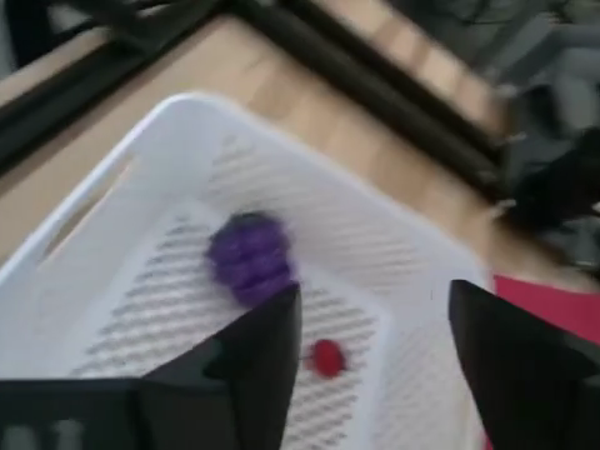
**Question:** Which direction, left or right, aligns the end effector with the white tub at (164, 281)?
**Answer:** Left.

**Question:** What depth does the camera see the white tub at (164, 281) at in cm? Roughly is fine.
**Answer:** 23 centimetres.

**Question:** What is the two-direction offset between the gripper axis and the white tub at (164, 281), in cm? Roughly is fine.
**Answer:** 11 centimetres to the left, 5 centimetres down.

